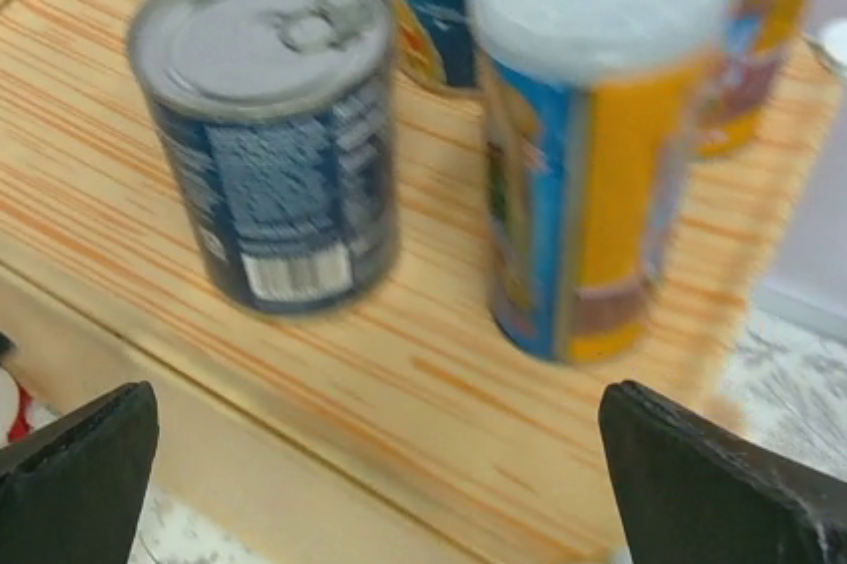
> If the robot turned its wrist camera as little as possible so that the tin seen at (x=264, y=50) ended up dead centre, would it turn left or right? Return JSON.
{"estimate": "left"}
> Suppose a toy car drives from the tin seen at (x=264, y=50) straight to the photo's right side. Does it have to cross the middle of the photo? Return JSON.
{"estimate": "yes"}
